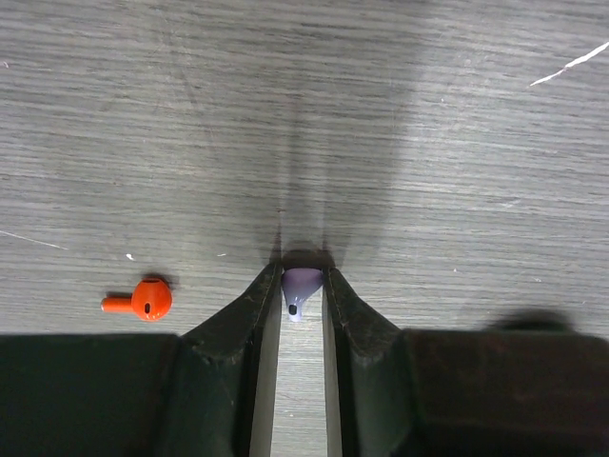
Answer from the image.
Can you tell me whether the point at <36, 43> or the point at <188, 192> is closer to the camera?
the point at <36, 43>
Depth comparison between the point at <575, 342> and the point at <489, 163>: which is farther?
It's the point at <489, 163>.
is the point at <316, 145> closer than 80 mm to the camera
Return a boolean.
False
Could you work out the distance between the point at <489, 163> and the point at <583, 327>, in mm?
My estimate is 109 mm.
